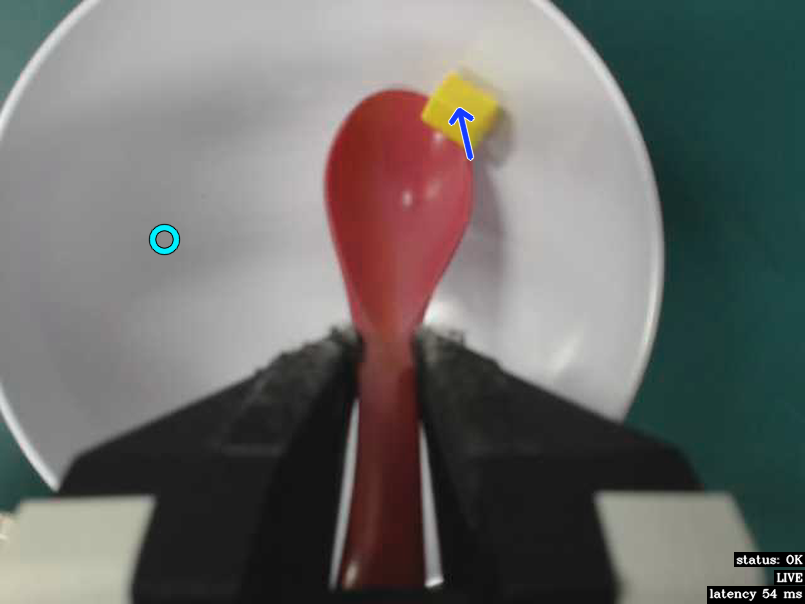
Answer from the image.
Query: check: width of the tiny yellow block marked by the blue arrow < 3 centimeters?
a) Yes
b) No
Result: a
